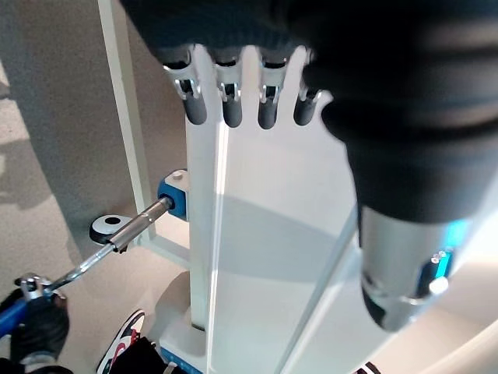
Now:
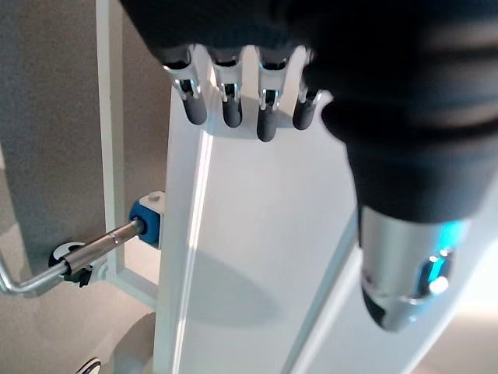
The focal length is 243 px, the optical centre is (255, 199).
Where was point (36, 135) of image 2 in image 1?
[59, 120]
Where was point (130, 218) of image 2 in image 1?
[158, 196]
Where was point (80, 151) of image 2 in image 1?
[100, 131]
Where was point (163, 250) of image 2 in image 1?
[191, 222]
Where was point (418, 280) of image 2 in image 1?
on the gripper
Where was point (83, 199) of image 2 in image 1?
[109, 175]
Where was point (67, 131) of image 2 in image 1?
[85, 113]
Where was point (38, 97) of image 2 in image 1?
[54, 82]
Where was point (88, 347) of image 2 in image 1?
[132, 301]
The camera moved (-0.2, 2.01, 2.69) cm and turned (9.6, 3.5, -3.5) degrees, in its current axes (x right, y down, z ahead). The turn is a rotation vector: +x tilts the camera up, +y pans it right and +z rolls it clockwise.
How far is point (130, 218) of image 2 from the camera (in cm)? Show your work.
Same point in image 1: (158, 196)
Lens distortion: small
With the camera's turn undone = (158, 196) rotated by (-9.6, -3.5, 3.5) degrees = (138, 231)
Disparity in y = 231 - 218 = 13 px
Pixels from centre = 231 - 199 = 32 px
Depth = (focal length * move down - pixels from centre * move ahead) / disparity = (243 * 2.01 - 32 * 2.69) / 13 = (488.43 - 86.08) / 13 = 402.35 / 13 = 31.0 cm
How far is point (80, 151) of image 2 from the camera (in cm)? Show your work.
Same point in image 1: (100, 131)
Lens distortion: small
With the camera's turn undone = (100, 131) rotated by (-9.6, -3.5, 3.5) degrees = (88, 162)
Disparity in y = 162 - 151 = 11 px
Pixels from centre = 162 - 199 = -37 px
Depth = (focal length * move down - pixels from centre * move ahead) / disparity = (243 * 2.01 - (-37) * 2.69) / 11 = (488.43 - (-99.53)) / 11 = 587.96 / 11 = 53.5 cm
